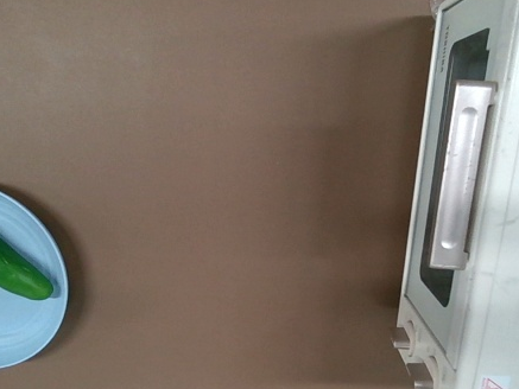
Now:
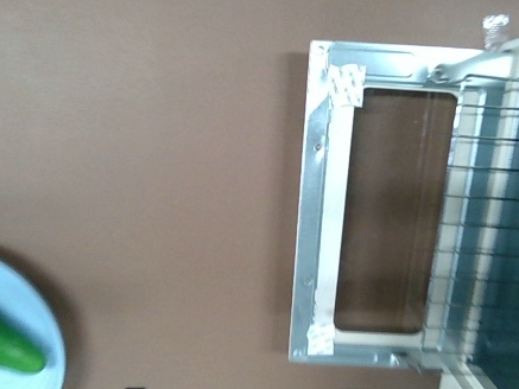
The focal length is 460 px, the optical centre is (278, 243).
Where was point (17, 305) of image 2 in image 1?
[26, 239]
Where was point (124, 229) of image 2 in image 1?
[119, 172]
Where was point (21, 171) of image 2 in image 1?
[31, 120]
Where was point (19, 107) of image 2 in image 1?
[29, 64]
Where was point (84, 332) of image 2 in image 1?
[85, 265]
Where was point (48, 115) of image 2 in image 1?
[54, 71]
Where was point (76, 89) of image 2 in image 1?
[78, 48]
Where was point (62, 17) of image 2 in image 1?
out of view
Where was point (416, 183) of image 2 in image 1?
[373, 131]
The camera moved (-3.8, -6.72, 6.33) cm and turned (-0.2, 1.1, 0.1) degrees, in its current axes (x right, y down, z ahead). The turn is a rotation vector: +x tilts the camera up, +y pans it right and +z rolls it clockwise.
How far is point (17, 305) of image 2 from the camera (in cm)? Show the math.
Same point in image 1: (26, 239)
Lens distortion: small
With the camera's turn undone = (26, 239) rotated by (0.2, -1.1, -0.1) degrees = (14, 238)
Shift in y = 238 - 305 = -67 px
Pixels from centre = 238 - 243 = -5 px
Depth = (focal length * move down - pixels from centre * move ahead) / shift = (460 * (-6.72) - (-5) * 6.33) / (-67) = (-3091.2 - (-31.65)) / (-67) = -3059.55 / (-67) = 45.7 cm
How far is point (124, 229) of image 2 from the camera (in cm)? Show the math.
Same point in image 1: (119, 172)
Lens distortion: small
With the camera's turn undone = (119, 172) rotated by (0.2, -1.1, -0.1) degrees = (109, 170)
Shift in y = 170 - 229 = -59 px
Pixels from centre = 170 - 243 = -73 px
Depth = (focal length * move down - pixels from centre * move ahead) / shift = (460 * (-6.72) - (-73) * 6.33) / (-59) = (-3091.2 - (-462.09)) / (-59) = -2629.11 / (-59) = 44.6 cm
